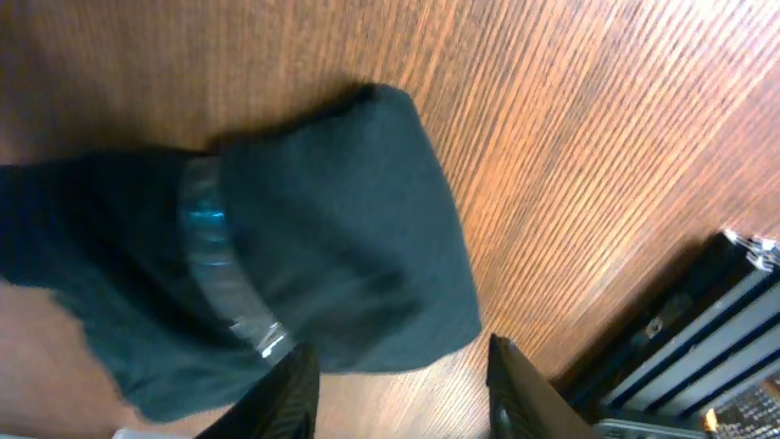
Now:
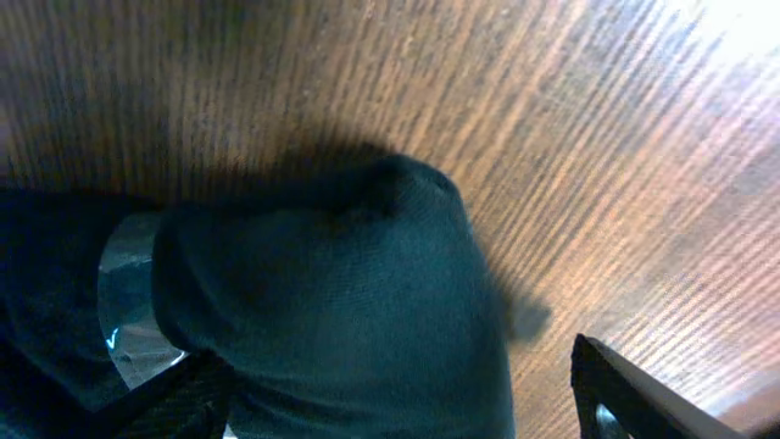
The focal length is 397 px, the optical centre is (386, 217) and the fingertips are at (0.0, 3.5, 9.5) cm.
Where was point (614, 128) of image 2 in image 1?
[496, 65]
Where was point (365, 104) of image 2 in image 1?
[337, 67]
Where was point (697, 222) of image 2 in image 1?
[563, 123]
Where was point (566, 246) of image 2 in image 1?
[484, 151]
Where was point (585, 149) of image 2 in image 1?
[481, 81]
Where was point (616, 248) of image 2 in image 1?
[517, 148]
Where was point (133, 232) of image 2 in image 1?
[198, 170]
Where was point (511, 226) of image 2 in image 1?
[445, 141]
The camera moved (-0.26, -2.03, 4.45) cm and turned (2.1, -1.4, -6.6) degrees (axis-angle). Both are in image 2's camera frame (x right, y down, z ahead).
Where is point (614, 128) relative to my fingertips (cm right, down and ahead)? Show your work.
Match in image 1: (496, 65)
Lens distortion: small
With the camera's turn undone = (496, 65) rotated by (-2.1, 1.4, 6.6) degrees = (521, 94)
Shift in x = 521 - 614 = -93 px
Pixels from centre = 521 - 386 = 135 px
Depth = (focal length * move right - pixels from centre * move ahead) / shift = (397 * (-0.26) - 135 * 4.45) / (-93) = (-103.22 - 600.75) / (-93) = -703.97 / (-93) = 7.6 cm
Right of the camera = (x - centre x) * depth / focal length = (614 - 386) * 7.6 / 397 = 4.4 cm
Down from the camera = (y - centre y) * depth / focal length = (128 - 217) * 7.6 / 397 = -1.7 cm
Offset = (right, down, depth) - fingertips = (4.4, -1.7, 7.6) - (0.0, 3.5, 9.5) = (4.4, -5.2, -1.9) cm
Would closing now pinch that exact spot? no
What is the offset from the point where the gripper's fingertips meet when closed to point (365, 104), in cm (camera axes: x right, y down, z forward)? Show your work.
Match in image 1: (337, 67)
Lens distortion: small
With the camera's turn undone = (337, 67) rotated by (-2.1, 1.4, 6.6) degrees = (364, 80)
Shift in y = 80 - 104 = -24 px
Pixels from centre = 80 - 217 = -137 px
Depth = (focal length * move down - pixels from centre * move ahead) / shift = (397 * (-2.03) - (-137) * 4.45) / (-24) = (-805.91 - (-609.65)) / (-24) = -196.26 / (-24) = 8.2 cm
Right of the camera = (x - centre x) * depth / focal length = (365 - 386) * 8.2 / 397 = -0.4 cm
Down from the camera = (y - centre y) * depth / focal length = (104 - 217) * 8.2 / 397 = -2.3 cm
Offset = (right, down, depth) - fingertips = (-0.4, -2.3, 8.2) - (0.0, 3.5, 9.5) = (-0.4, -5.8, -1.3) cm
Would closing now pinch that exact spot? no
